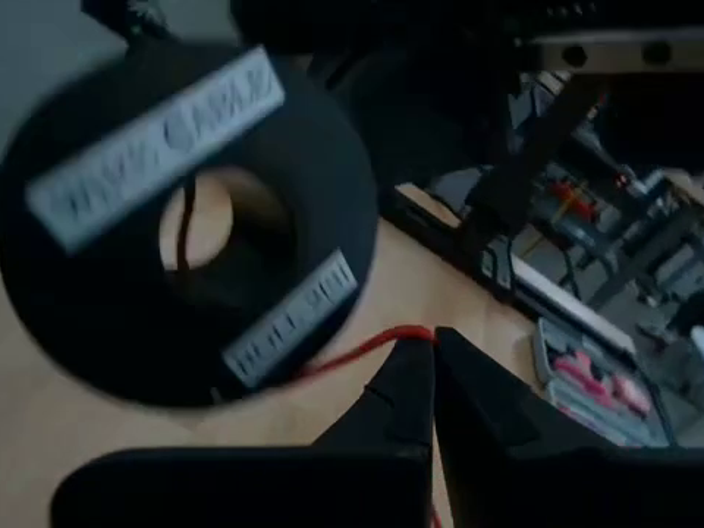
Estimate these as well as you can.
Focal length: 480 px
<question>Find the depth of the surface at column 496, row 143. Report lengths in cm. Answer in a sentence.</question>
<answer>The z-distance from the camera to the surface at column 496, row 143 is 14.6 centimeters.</answer>
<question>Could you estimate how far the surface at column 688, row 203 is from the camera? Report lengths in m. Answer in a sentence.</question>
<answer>From the lens, the surface at column 688, row 203 is about 2.318 meters away.</answer>
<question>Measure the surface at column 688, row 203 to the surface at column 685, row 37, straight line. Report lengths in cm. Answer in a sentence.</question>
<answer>The real-world distance between the surface at column 688, row 203 and the surface at column 685, row 37 is approximately 277.4 centimeters.</answer>
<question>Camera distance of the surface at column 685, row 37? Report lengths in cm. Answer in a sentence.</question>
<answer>From where the picture was taken, the surface at column 685, row 37 is about 10.7 centimeters away.</answer>
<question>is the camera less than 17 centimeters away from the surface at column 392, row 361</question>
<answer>Yes.</answer>
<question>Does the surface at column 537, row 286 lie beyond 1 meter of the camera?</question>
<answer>No.</answer>
